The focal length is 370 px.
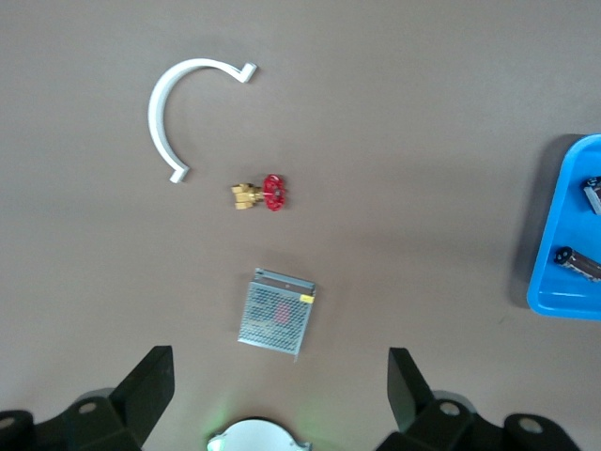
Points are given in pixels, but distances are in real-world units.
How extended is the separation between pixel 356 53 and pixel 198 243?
1.190ft

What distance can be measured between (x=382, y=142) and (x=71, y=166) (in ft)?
1.543

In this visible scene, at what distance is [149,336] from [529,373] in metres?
0.652

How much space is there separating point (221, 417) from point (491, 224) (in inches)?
22.97

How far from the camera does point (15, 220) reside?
0.589 metres

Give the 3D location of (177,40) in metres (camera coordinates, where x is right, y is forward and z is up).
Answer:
(-0.170, 0.489, 0.255)

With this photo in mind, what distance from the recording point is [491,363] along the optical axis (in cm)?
60.3

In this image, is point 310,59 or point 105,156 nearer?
point 310,59

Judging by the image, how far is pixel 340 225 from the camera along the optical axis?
0.551m

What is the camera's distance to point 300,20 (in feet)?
1.546

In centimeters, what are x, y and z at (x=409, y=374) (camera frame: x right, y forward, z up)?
(3.7, 12.6, -5.0)

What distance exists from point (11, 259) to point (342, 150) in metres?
0.582

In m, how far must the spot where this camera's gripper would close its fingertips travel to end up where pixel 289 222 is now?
0.398

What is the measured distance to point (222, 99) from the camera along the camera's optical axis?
1.668 feet

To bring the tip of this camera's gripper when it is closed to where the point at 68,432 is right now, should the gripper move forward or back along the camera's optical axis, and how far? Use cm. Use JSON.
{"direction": "back", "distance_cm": 6.9}

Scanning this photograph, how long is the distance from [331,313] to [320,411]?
8.01 inches

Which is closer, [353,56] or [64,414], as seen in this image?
[64,414]

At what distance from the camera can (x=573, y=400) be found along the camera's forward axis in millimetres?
613

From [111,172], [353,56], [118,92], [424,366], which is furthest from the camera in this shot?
[424,366]

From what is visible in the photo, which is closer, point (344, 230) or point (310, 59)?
point (310, 59)

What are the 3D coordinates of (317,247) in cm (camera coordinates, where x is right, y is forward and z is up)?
(2.2, 56.5, -2.8)

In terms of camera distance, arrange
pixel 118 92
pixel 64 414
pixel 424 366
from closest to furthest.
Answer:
pixel 64 414
pixel 118 92
pixel 424 366

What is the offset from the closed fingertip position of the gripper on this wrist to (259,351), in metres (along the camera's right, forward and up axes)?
(-0.066, 0.468, -0.151)

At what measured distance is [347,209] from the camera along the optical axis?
543 mm

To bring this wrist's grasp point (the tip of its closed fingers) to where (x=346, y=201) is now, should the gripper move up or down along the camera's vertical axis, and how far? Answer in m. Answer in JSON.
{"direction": "up", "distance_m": 0.104}

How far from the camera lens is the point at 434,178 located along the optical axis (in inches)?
20.45

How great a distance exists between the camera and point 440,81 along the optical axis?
18.93 inches
